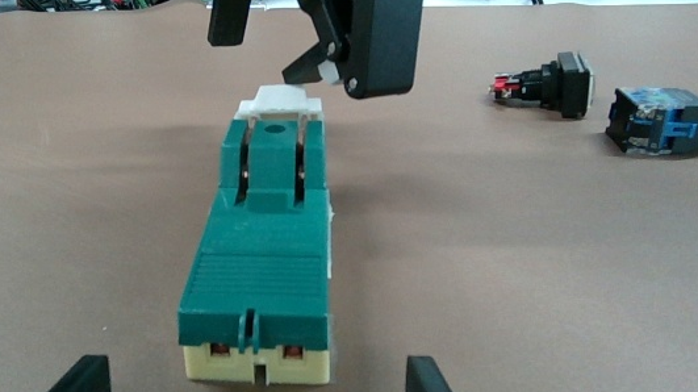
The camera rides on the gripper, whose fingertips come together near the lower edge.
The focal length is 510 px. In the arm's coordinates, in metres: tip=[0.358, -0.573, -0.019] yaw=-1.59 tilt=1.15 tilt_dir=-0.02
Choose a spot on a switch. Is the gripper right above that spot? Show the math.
Switch: pixel (260, 254)
Where the gripper would land: (257, 386)
Gap right in the image ≈ 0.003 m
Gap up in the image ≈ 0.021 m
Image right, in the arm's axes = (cos(yaw), sin(yaw)) = (cos(-1.59), sin(-1.59)) = (-0.019, -1.000)
Image up, in the arm's axes = (-sin(yaw), cos(yaw)) = (1.000, -0.019)
Move = gap right × image right + gap up × image up = 0.003 × (-0.019, -1.000) + 0.021 × (1.000, -0.019) = (0.021, -0.003) m
Goal = tip + move = (0.358, -0.573) + (0.021, -0.003) = (0.379, -0.576) m
Length of the move = √(0.021² + (-0.003)²) = 0.021 m
Lined up (within 0.02 m)? 0.021 ≥ 0.02, so no
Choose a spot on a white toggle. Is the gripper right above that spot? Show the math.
White toggle: pixel (281, 105)
Where the gripper would land: (257, 386)
Gap right in the image ≈ 0.009 m
Gap up in the image ≈ 0.107 m
Image right, in the arm's axes = (cos(yaw), sin(yaw)) = (cos(-1.59), sin(-1.59)) = (-0.019, -1.000)
Image up, in the arm's axes = (-sin(yaw), cos(yaw)) = (1.000, -0.019)
Move = gap right × image right + gap up × image up = 0.009 × (-0.019, -1.000) + 0.107 × (1.000, -0.019) = (0.107, -0.011) m
Goal = tip + move = (0.358, -0.573) + (0.107, -0.011) = (0.465, -0.584) m
Length of the move = √(0.107² + (-0.011)²) = 0.108 m
Lined up (within 0.02 m)? 0.108 ≥ 0.02, so no
